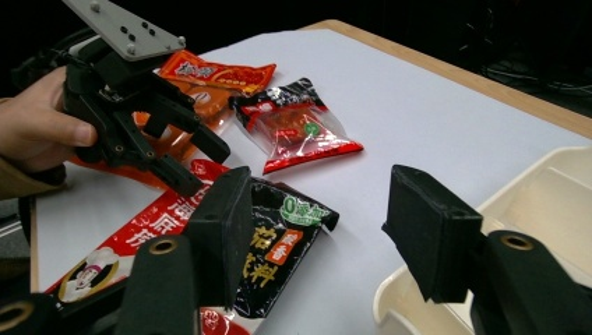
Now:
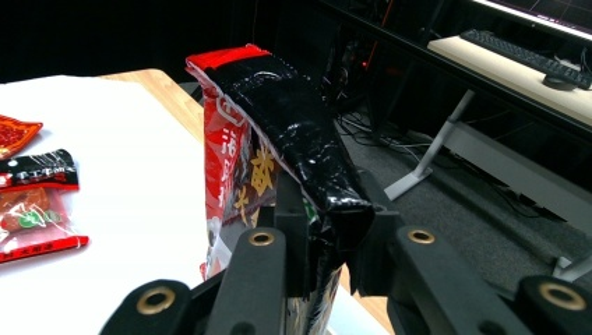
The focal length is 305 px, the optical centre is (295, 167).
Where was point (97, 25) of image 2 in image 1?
[246, 12]
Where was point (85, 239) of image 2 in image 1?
[360, 144]
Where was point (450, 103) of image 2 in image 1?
out of view
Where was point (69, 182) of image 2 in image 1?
[318, 104]
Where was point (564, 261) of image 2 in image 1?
out of view
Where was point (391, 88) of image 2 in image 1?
[568, 13]
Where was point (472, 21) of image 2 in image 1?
out of view
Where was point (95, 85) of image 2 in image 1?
[293, 36]
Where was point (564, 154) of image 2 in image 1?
out of view
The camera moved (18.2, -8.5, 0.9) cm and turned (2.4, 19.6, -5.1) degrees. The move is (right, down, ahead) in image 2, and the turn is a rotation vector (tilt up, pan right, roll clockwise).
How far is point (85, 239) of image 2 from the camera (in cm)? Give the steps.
In image 1: (360, 144)
Lens distortion: small
With the camera's turn undone = (360, 144) rotated by (-2.4, -19.6, 5.1) degrees = (256, 158)
Shift in x = 256 - 85 = 171 px
Pixels from centre = 256 - 295 = -39 px
Depth = (focal length * move right - pixels from centre * move ahead) / shift = (305 * 18.2 - (-39) * 0.9) / 171 = (5551 - (-35.1)) / 171 = 5586.1 / 171 = 32.7 cm
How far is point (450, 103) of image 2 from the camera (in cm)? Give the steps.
In image 1: out of view, so can't triangulate
Depth by eye ~ 180.9 cm
